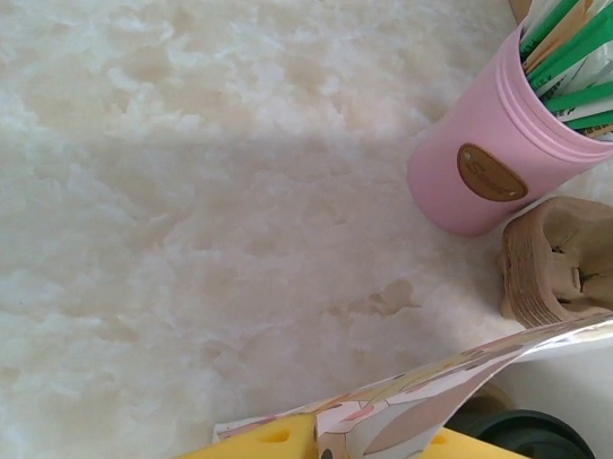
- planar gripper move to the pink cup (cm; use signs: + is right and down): [+9.7, -1.5]
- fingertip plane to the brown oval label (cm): 24.8
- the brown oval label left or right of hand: right
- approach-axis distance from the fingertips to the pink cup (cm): 23.7
